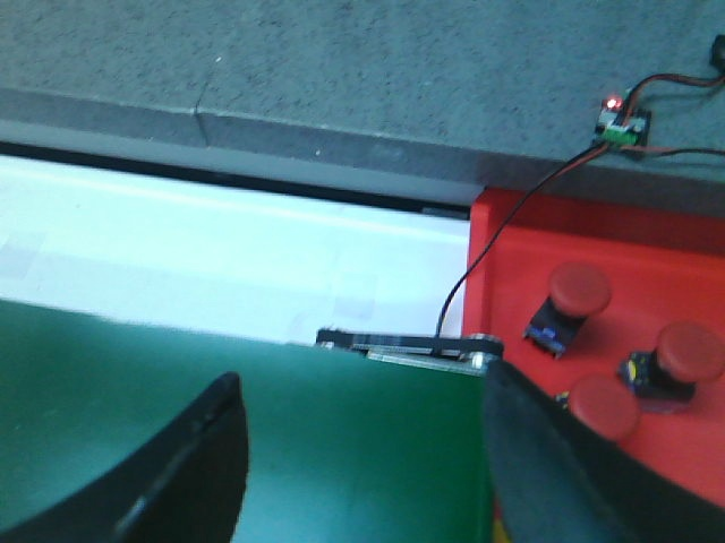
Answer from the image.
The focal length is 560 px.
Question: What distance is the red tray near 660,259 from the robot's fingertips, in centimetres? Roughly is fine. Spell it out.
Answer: Forty centimetres

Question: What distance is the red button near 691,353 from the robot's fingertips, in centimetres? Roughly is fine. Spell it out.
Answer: Twenty-seven centimetres

